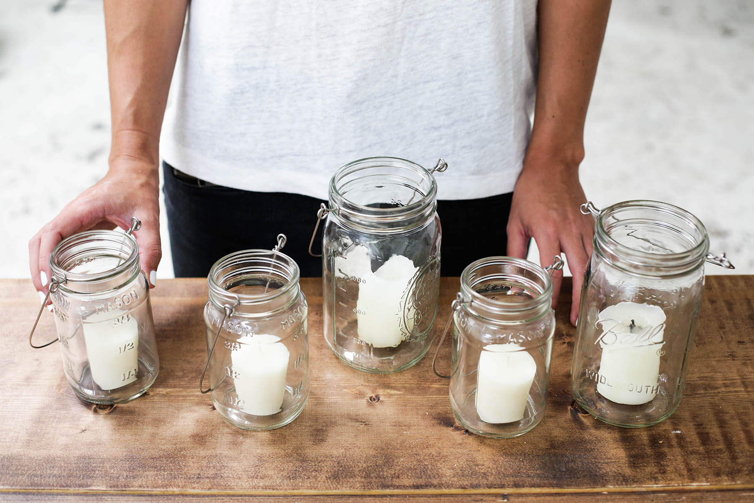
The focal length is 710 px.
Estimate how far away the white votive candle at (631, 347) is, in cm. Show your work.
Edge pixels: (629, 301), (629, 404)
Actual size ~ 10.9 cm
Size in pixels = 404 - 301 = 103 px
Depth = focal length * actual size / size in pixels = 710 * 10.9 / 103 = 75.1 cm
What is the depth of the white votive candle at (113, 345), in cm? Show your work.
Edge pixels: (111, 310), (111, 389)
Actual size ~ 8.8 cm
Size in pixels = 389 - 310 = 79 px
Depth = focal length * actual size / size in pixels = 710 * 8.8 / 79 = 79.1 cm
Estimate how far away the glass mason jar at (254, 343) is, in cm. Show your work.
Edge pixels: (250, 249), (256, 429)
Actual size ~ 19.3 cm
Size in pixels = sqrt((256 - 250)**2 + (429 - 249)**2) = 180 px
Depth = focal length * actual size / size in pixels = 710 * 19.3 / 180 = 76.1 cm
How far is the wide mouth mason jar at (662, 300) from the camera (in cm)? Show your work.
Edge pixels: (649, 200), (649, 425)
Actual size ~ 24.1 cm
Size in pixels = 425 - 200 = 225 px
Depth = focal length * actual size / size in pixels = 710 * 24.1 / 225 = 76.0 cm
